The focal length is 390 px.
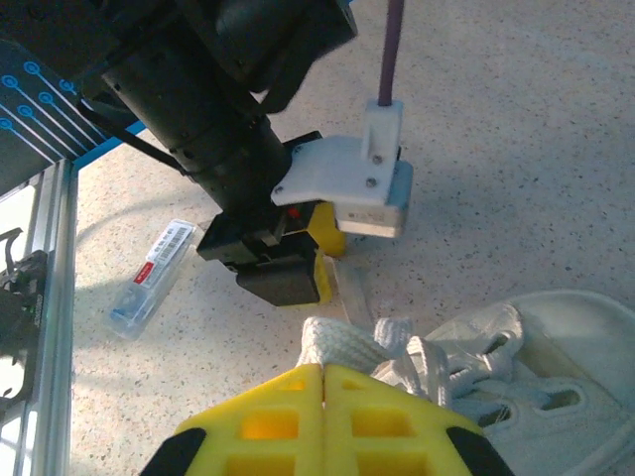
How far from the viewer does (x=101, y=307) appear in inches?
15.67

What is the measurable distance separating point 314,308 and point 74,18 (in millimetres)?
230

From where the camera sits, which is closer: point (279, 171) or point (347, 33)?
point (347, 33)

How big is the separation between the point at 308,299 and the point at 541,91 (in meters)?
0.286

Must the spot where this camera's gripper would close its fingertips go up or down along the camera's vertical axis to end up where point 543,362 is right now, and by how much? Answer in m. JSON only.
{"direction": "down", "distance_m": 0.024}

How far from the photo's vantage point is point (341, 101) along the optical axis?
17.65 inches

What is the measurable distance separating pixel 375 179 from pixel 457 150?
0.585 ft

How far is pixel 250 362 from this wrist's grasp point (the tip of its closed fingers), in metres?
0.224

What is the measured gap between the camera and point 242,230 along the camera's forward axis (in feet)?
0.765

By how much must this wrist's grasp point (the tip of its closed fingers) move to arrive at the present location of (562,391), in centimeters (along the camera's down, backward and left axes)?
(3.3, -8.2, -10.9)

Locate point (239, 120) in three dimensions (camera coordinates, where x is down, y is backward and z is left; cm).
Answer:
(-6.5, -20.6, 4.2)

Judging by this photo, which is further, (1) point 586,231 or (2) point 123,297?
(2) point 123,297

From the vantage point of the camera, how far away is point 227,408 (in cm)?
7.0

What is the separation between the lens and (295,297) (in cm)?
26.5

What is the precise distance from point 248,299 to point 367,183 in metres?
0.177

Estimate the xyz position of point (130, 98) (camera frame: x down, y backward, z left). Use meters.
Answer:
(-0.070, -0.188, 0.092)

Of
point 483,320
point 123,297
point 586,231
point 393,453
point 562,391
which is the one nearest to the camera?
point 393,453

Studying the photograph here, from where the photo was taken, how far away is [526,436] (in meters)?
0.169

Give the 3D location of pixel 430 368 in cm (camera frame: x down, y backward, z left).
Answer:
(5.2, -16.0, -4.6)

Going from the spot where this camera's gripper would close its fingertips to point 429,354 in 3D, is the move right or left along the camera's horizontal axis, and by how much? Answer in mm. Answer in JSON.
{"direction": "right", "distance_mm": 44}

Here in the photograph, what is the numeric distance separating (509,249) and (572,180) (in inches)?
2.97

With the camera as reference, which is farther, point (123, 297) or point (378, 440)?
point (123, 297)

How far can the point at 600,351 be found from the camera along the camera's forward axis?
0.179m

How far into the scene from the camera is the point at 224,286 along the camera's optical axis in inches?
13.95

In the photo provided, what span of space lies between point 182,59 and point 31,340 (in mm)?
374

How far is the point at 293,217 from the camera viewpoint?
23.7 cm

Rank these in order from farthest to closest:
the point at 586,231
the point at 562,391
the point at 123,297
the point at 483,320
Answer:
the point at 123,297
the point at 586,231
the point at 483,320
the point at 562,391
